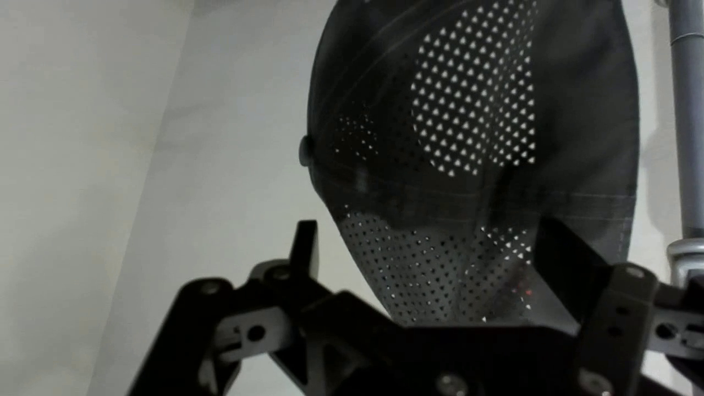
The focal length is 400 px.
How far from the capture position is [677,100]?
40.8 cm

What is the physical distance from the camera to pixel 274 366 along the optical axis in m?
0.77

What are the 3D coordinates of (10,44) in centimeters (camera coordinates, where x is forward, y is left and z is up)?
(98.3, 83.6, 37.6)

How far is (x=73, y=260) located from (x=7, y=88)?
453 millimetres

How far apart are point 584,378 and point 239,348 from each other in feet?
0.28

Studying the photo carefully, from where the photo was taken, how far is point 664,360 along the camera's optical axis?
0.47 metres

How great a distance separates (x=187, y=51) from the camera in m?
1.29

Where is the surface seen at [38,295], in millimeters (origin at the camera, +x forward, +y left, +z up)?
(1017, 796, -242)

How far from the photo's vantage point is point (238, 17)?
46.59 inches

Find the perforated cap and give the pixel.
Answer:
[468, 110]

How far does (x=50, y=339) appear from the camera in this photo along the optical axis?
3.403ft

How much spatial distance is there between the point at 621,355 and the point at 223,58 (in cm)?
126.0

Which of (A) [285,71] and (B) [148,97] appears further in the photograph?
(B) [148,97]

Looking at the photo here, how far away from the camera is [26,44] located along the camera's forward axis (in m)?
1.01

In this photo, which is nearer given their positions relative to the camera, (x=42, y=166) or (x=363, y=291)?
(x=363, y=291)

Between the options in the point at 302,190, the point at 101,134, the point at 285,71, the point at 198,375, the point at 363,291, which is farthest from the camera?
the point at 101,134

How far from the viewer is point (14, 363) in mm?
981

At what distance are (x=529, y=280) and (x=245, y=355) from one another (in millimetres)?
122
